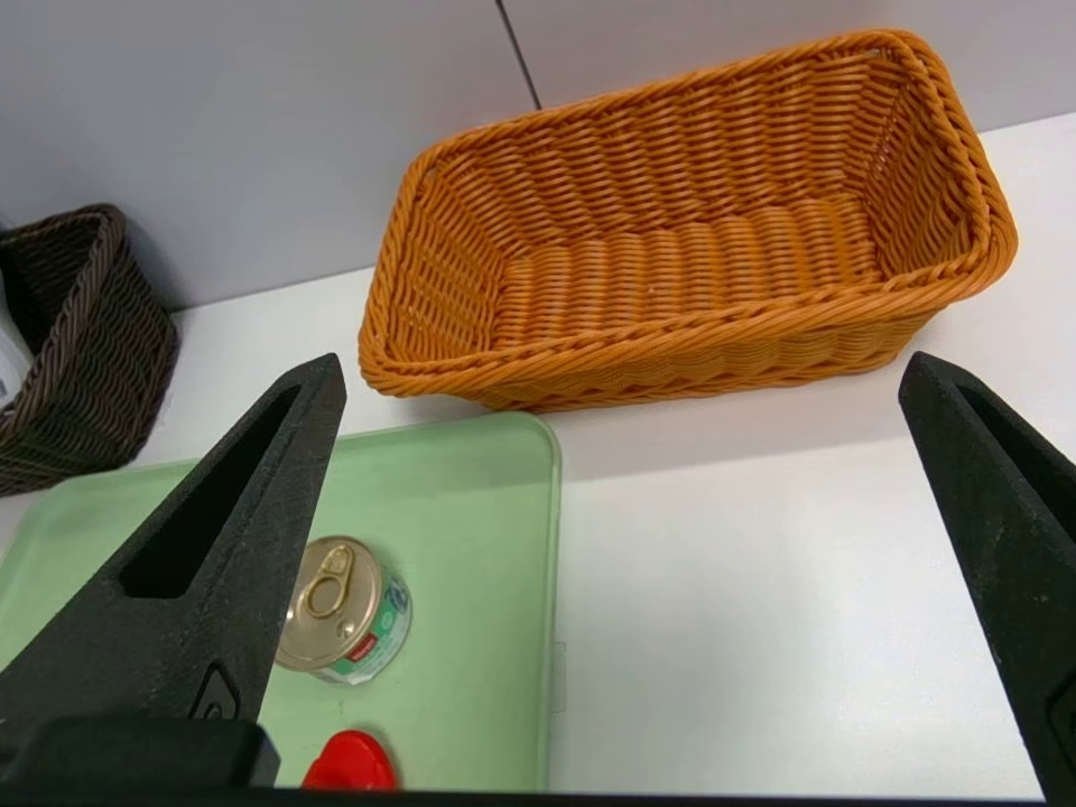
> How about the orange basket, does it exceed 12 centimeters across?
yes
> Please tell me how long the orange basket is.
Estimated 29.9 centimeters.
